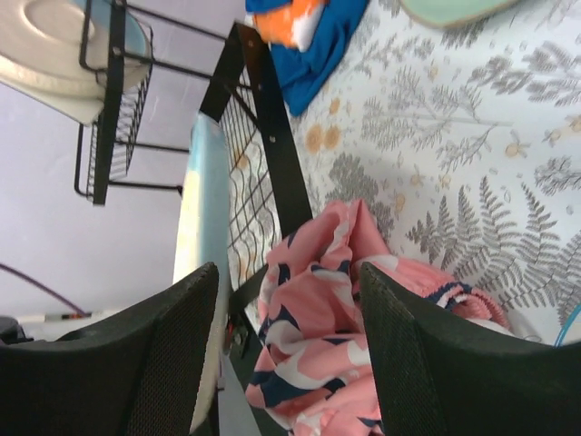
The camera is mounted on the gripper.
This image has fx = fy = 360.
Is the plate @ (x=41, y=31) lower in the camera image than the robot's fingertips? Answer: No.
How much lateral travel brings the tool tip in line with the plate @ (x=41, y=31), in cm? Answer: 27.9cm to the left, roughly.
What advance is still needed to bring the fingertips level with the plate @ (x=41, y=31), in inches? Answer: About 13.1in along the axis.
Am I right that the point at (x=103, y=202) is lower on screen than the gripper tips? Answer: No.
